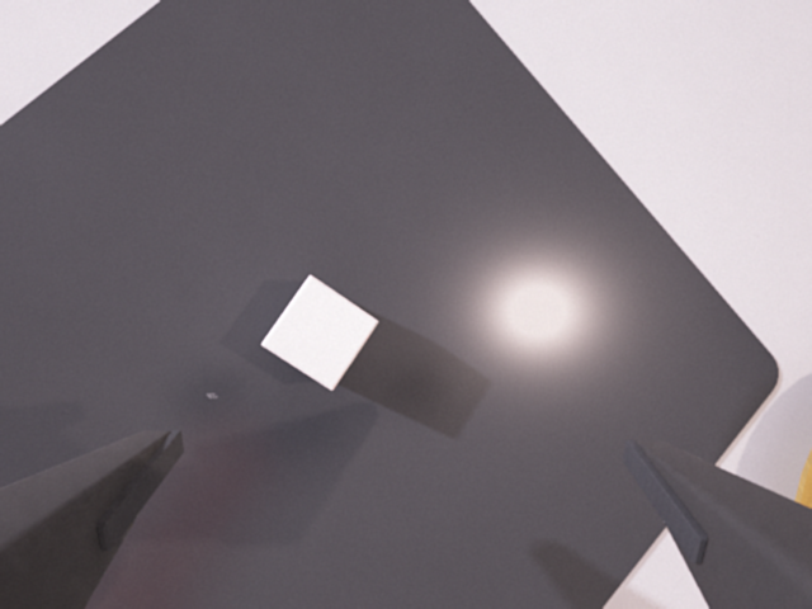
Work out whether, in its camera frame, the gripper shifts up or down to point straight at pixel (635, 9). Answer in a sentence. In the wrist camera image, pointing straight at pixel (635, 9) requires the gripper to move up.
What horizontal-and-vertical displacement aligns the gripper with the cube? Answer in a sentence. To aim the arm at the cube, jog it 28 mm to the left and 8 mm up.
Would the cube remain out ahead of the end effector after it moves 40 mm forward? Write 1 for yes and 0 for no. 1
Give the lateral move that would center the gripper on pixel (0, 57). Answer in a sentence. Laterally, pixel (0, 57) lies away from the gripper tips by 141 mm to the left.
which direction should the robot hand go, and how much, to face pixel (429, 235) straight on
Answer in a sentence. Pointing the fingers straight at pixel (429, 235) calls for a shift of 9 mm to the right and 33 mm up.
Find the left/right offset of pixel (635, 9) relative to the tips of the gripper. Answer in a sentence. Compared with the fingertips, pixel (635, 9) sits off to the side by 104 mm to the right.
What distance is pixel (635, 9) from the camera at? Answer in a sentence. Seen from the camera, pixel (635, 9) lies at a depth of 225 mm.
In the wrist-mounted camera's picture, how far above or below the tool's aim does pixel (0, 57) appear? Answer in a sentence. According to the wrist camera, pixel (0, 57) sits relative to the claw's center line at 96 mm up.
